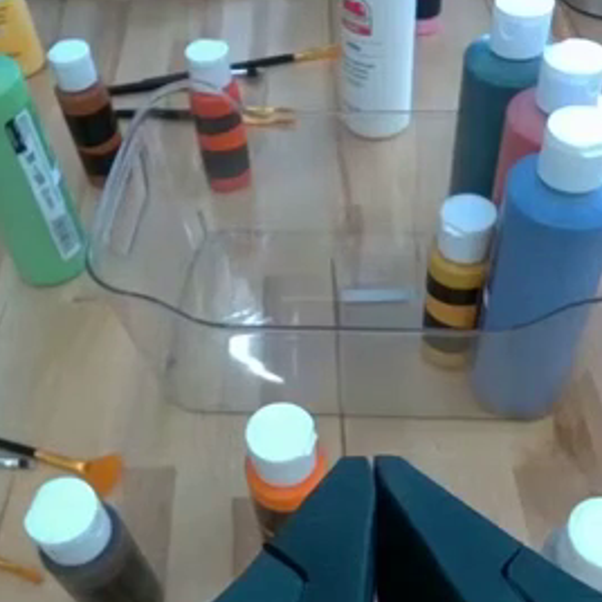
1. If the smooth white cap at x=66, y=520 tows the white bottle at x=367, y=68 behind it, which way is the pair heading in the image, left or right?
left
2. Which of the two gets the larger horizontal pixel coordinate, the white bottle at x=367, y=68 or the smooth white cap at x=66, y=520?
the white bottle
